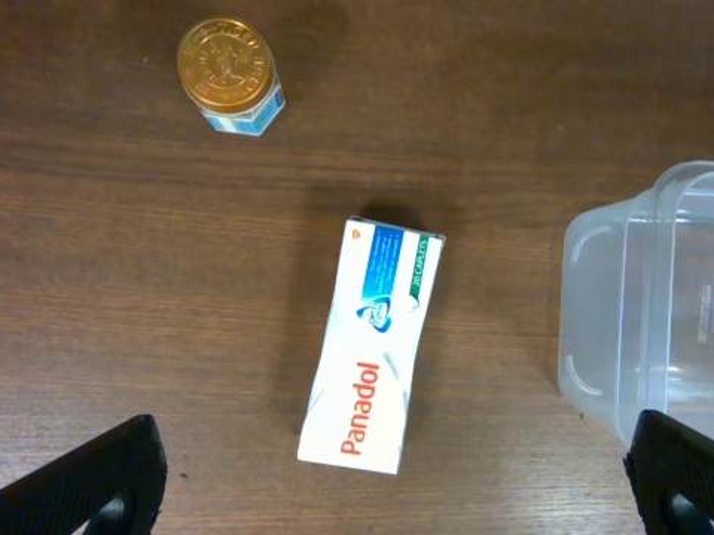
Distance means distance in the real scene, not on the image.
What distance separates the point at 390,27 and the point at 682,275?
0.226 metres

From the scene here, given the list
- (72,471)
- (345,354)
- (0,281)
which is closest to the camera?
(72,471)

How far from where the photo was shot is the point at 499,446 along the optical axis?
269 mm

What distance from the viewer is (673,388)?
0.274 metres

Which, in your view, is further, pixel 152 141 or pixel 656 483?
pixel 152 141

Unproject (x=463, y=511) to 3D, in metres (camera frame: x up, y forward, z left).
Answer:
(-0.139, 0.268, -0.061)

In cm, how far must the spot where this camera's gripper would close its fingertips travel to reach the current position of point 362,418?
14.6

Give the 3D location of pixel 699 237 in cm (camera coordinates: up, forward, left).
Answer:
(1.9, 27.5, -20.9)

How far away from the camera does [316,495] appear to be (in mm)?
264

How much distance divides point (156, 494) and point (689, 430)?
99mm

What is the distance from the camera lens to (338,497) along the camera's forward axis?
0.265m

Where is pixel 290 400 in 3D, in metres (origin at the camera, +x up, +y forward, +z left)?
(-0.071, 0.263, 0.035)

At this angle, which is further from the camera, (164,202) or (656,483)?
(164,202)

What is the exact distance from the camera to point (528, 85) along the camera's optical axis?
27.0 cm

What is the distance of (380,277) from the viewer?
23.3 centimetres

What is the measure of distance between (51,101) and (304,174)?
0.130 m

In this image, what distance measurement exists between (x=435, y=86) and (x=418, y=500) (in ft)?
0.761

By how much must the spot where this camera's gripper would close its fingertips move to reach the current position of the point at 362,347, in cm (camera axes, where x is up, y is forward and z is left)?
(-0.4, 13.9, 0.5)

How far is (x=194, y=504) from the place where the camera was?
0.261 m

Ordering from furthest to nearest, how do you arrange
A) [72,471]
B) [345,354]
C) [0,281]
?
1. [0,281]
2. [345,354]
3. [72,471]

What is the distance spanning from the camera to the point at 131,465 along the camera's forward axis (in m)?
0.088

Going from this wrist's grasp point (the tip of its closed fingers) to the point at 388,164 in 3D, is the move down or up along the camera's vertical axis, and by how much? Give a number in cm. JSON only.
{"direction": "up", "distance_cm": 9.1}

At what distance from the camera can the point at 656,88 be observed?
0.274 m

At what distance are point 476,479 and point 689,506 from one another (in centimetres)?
21.0

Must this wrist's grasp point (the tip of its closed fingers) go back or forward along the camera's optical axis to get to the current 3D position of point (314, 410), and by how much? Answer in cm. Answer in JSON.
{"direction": "forward", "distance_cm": 14.1}

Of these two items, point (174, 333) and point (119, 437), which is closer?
point (119, 437)

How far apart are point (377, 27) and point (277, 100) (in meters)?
0.074
